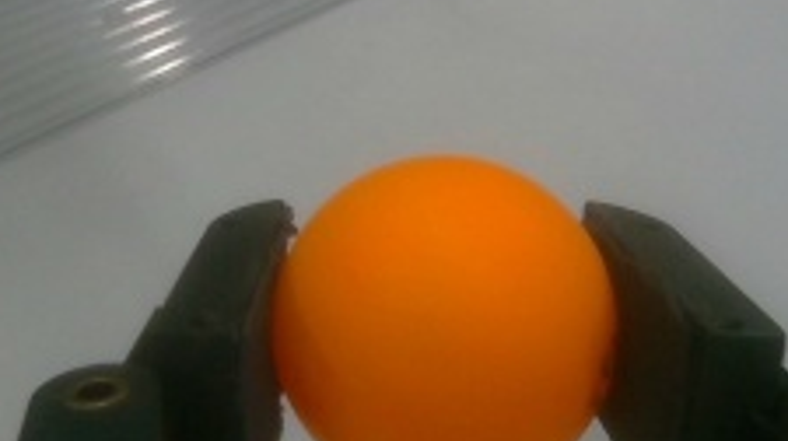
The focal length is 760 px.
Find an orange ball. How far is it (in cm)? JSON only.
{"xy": [443, 330], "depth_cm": 7.3}
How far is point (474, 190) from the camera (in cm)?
8.0
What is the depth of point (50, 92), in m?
0.27
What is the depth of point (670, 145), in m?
0.26
